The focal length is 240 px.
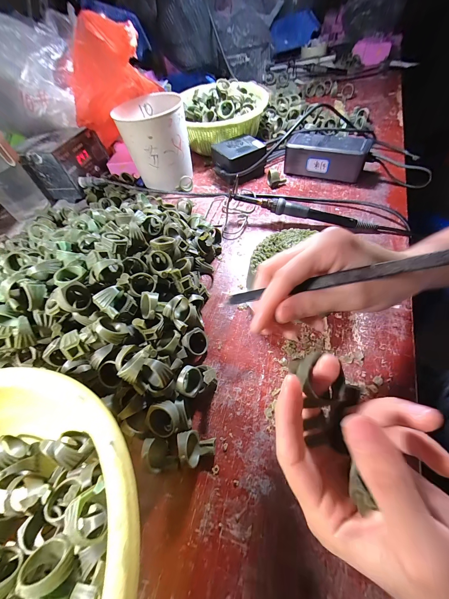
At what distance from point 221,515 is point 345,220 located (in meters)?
0.358

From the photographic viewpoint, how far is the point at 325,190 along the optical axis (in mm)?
402

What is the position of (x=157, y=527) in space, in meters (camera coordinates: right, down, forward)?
(-0.049, 0.167, 0.175)

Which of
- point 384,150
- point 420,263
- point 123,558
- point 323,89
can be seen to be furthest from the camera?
point 323,89

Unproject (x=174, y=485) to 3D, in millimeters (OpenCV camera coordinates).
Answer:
(-40, 147, 190)

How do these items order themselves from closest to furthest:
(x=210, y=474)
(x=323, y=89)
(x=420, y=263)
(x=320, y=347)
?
(x=420, y=263) < (x=210, y=474) < (x=320, y=347) < (x=323, y=89)

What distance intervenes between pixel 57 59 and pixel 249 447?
65.0cm

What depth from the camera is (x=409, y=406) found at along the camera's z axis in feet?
0.390

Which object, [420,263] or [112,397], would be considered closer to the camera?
[420,263]

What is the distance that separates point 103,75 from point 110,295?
13.66 inches

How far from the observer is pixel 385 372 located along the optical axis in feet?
0.727

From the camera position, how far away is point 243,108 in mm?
442

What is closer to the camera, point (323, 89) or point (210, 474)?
point (210, 474)

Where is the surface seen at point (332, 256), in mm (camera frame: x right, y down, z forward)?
(69, -28, 154)

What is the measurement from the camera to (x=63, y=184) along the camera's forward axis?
432 millimetres

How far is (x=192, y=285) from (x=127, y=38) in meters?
0.322

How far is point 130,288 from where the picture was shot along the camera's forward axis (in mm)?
238

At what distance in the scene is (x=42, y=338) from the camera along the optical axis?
0.225 meters

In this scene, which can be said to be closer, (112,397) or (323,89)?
(112,397)

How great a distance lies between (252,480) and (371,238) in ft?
1.054

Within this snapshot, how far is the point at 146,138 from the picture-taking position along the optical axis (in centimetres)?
37.3

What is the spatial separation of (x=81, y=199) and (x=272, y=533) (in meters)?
0.544

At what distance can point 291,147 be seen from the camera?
1.345ft
